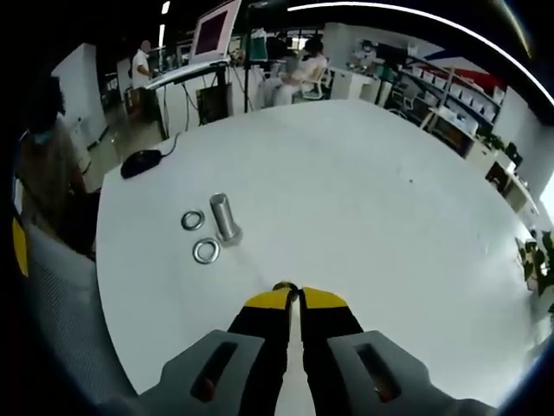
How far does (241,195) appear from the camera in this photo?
269 millimetres

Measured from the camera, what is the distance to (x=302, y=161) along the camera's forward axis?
1.124 feet

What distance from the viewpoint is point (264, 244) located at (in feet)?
0.71

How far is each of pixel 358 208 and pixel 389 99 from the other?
4922mm

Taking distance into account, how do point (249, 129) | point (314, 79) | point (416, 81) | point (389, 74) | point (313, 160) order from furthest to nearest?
point (416, 81) > point (389, 74) > point (314, 79) > point (249, 129) > point (313, 160)

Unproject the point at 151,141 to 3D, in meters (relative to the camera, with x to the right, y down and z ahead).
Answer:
(-1.876, -0.885, 1.841)

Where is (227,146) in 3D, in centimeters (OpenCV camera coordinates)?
(-13.5, -13.2, 36.7)

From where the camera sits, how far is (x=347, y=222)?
0.822ft

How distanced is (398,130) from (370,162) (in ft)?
1.24

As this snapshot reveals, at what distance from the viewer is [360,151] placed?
401mm

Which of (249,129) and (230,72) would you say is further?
(230,72)

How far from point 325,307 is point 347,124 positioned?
561 mm

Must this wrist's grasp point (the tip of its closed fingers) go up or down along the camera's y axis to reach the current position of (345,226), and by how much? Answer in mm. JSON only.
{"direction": "up", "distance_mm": 29}

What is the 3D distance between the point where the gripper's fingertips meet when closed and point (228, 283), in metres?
0.10

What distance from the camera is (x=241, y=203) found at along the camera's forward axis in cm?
25.9

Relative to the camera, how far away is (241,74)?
147.2cm

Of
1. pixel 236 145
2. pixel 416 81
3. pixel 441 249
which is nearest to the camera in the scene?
pixel 441 249

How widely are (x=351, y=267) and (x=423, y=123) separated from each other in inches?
120.08

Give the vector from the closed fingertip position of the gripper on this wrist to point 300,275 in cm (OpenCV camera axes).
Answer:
(0.1, 2.0, 6.6)

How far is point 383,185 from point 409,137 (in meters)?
0.42

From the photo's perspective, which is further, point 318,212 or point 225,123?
point 225,123

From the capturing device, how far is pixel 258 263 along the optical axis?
200 millimetres

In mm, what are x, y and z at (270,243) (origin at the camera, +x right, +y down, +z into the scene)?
(-23, 44, 218)

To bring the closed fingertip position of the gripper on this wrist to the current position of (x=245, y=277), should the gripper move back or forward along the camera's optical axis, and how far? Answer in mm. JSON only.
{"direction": "forward", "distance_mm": 58}

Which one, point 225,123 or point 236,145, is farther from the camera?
point 225,123

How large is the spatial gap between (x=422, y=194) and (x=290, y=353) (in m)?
0.37

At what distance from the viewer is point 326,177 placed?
1.037 ft
